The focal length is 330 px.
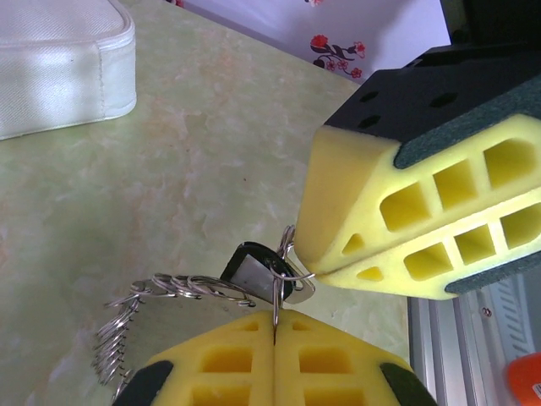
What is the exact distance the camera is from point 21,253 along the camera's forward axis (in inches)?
9.86

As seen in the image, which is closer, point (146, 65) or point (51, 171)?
point (51, 171)

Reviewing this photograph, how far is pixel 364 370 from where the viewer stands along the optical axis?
61 millimetres

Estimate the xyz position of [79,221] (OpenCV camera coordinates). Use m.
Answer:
(-0.162, 0.016, 0.281)

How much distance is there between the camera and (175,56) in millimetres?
485

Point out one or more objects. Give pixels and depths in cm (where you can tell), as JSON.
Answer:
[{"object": "keyring", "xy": [183, 285]}, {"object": "black-headed key", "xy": [250, 257], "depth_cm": 8.1}, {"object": "silver key", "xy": [303, 288]}]

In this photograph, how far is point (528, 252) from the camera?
0.082 m

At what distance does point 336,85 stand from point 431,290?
21.56 inches

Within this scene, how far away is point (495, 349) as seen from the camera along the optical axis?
1.066ft

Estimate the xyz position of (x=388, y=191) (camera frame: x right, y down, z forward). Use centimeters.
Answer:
(2.6, -0.2, 7.4)

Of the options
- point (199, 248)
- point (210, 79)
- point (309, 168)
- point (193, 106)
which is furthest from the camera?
point (210, 79)

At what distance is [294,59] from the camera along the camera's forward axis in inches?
23.48

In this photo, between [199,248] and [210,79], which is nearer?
[199,248]

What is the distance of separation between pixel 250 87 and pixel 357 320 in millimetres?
356

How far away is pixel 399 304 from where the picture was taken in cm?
32.6

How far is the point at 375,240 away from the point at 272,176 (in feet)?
1.016

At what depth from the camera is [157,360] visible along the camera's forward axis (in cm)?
6.5

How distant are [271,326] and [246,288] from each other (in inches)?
0.48
